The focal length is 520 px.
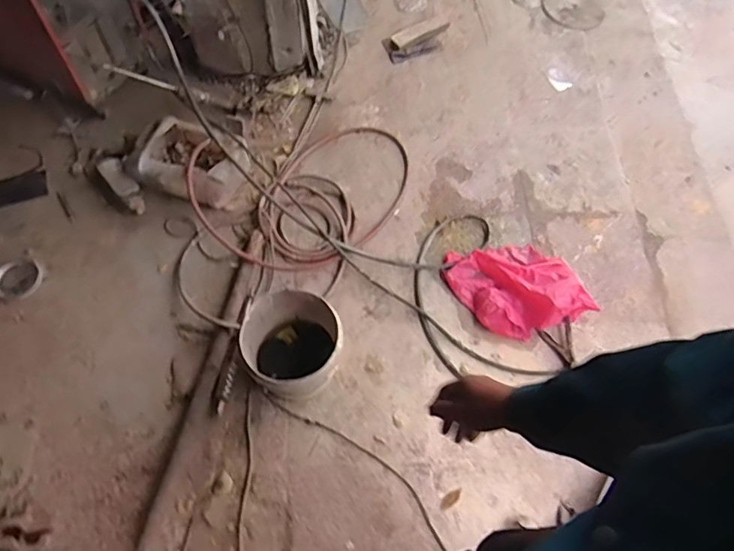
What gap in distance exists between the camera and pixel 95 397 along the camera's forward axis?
1.481 meters

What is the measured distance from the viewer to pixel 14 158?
1.814m

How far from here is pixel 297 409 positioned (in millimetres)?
1474

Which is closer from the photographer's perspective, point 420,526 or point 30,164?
point 420,526

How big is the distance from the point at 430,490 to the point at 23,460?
1096mm

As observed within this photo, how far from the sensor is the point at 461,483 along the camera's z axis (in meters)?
1.416

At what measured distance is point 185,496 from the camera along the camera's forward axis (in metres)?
1.390

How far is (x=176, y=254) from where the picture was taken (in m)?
1.676

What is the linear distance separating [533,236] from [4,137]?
1872 mm

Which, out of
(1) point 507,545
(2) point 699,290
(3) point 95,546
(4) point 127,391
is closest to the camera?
(1) point 507,545

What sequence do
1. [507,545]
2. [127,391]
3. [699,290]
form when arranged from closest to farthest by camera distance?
[507,545] → [127,391] → [699,290]

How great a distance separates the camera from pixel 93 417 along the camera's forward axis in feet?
4.769

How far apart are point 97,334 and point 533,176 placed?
1504mm

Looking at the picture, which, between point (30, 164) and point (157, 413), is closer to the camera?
point (157, 413)

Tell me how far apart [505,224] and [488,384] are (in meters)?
1.148

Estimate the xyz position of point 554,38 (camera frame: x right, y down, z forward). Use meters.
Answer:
(0.749, -0.947, 2.096)

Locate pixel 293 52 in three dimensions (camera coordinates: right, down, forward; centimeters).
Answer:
(-26.8, -81.0, 190.0)

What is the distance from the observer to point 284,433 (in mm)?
1453

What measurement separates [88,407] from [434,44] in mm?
1748

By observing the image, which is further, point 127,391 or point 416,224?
point 416,224

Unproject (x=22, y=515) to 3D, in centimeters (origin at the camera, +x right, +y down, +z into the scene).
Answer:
(-88.1, 61.2, 133.8)

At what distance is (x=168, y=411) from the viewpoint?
1464mm

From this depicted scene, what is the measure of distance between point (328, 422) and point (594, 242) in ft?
3.384
